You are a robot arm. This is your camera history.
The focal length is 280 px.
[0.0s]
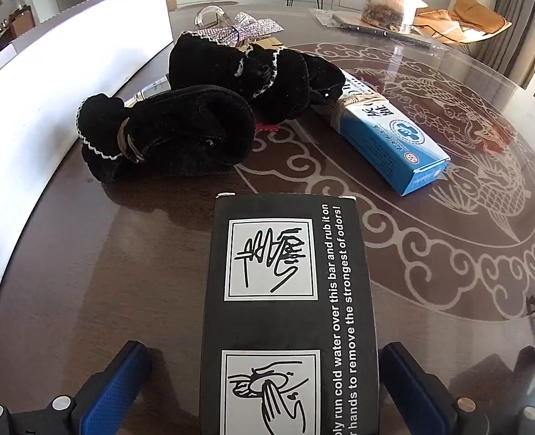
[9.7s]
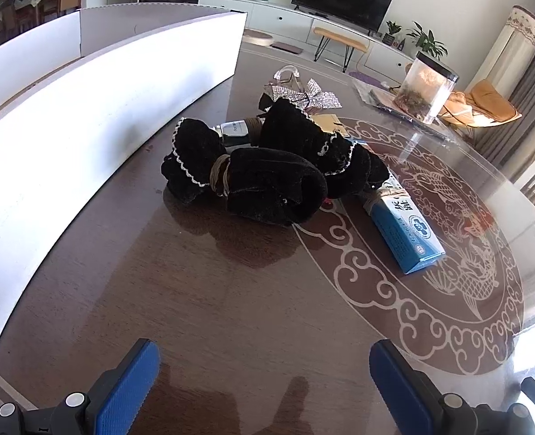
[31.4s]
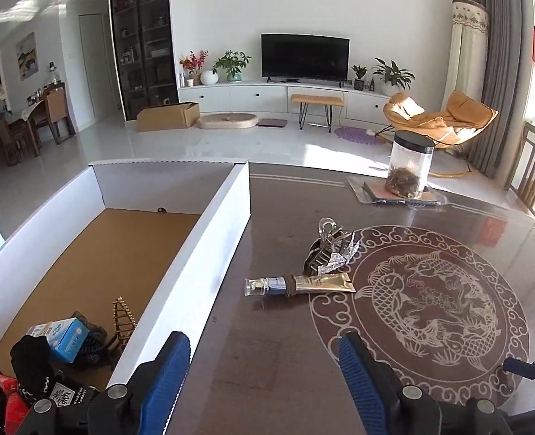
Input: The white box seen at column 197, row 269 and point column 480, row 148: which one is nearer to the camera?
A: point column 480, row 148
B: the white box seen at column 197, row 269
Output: B: the white box seen at column 197, row 269
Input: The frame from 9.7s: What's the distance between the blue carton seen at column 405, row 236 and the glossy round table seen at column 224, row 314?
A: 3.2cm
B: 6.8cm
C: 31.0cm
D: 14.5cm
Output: D: 14.5cm
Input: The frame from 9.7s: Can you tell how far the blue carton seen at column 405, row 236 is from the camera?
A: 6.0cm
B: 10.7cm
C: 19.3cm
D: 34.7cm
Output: C: 19.3cm
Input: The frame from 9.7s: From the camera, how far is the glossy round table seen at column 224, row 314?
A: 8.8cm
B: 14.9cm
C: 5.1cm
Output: B: 14.9cm
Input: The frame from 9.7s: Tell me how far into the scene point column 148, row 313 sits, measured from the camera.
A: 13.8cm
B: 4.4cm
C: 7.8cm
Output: A: 13.8cm
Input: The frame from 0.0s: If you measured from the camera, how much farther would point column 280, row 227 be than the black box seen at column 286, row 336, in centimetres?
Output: 2.1cm.
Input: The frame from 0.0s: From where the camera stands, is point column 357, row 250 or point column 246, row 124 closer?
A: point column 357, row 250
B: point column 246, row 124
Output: A: point column 357, row 250
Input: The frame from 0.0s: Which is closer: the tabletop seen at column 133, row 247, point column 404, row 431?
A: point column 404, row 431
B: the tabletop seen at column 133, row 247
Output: A: point column 404, row 431
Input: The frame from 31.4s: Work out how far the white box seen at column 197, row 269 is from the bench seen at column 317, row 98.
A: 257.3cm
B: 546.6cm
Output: A: 257.3cm
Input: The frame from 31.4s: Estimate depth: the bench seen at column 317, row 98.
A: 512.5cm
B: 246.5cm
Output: B: 246.5cm
